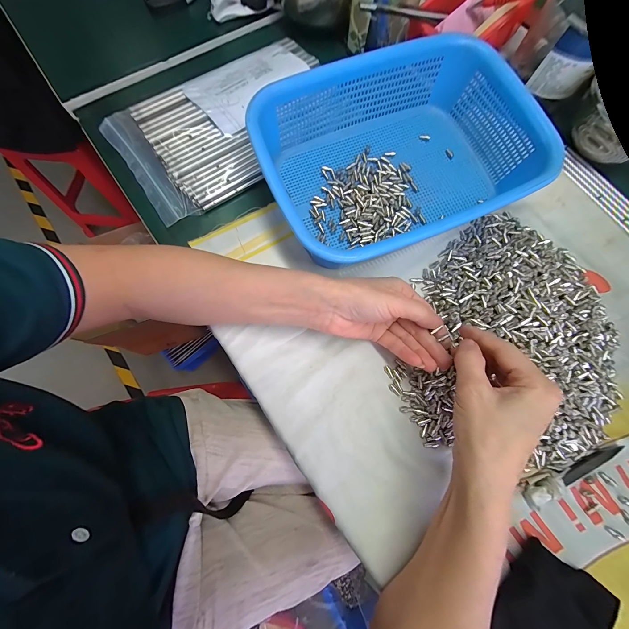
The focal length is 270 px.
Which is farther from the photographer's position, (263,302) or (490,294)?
(490,294)

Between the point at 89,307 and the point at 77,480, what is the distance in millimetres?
131

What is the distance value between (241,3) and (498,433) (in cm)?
63.5

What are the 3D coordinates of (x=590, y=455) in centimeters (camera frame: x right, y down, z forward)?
(25.6, 13.0, 24.8)

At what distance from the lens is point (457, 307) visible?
0.914ft

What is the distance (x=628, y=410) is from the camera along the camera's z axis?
263 millimetres

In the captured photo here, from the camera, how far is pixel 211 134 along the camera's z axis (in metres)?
0.325

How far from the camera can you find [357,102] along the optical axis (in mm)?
318

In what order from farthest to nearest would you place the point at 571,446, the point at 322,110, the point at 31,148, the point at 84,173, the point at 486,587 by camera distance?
the point at 84,173, the point at 31,148, the point at 322,110, the point at 571,446, the point at 486,587

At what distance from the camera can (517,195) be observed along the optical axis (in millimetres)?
251

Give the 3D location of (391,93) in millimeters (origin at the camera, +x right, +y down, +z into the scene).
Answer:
(93, -267, 323)

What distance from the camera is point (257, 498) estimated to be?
1.492 ft

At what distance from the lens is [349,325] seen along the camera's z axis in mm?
239

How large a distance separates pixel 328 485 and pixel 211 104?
44.9 centimetres

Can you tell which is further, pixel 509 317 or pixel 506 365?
pixel 509 317

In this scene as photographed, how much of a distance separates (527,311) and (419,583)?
247 mm

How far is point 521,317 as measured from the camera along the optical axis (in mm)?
262

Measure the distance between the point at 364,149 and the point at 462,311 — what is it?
23.2 centimetres

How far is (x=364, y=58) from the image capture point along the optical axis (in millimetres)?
281

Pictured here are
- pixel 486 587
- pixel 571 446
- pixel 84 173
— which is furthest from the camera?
pixel 84 173

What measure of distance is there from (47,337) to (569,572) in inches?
17.74

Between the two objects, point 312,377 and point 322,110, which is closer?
point 312,377

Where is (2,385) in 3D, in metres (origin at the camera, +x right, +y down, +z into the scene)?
(-0.199, 0.045, 0.171)
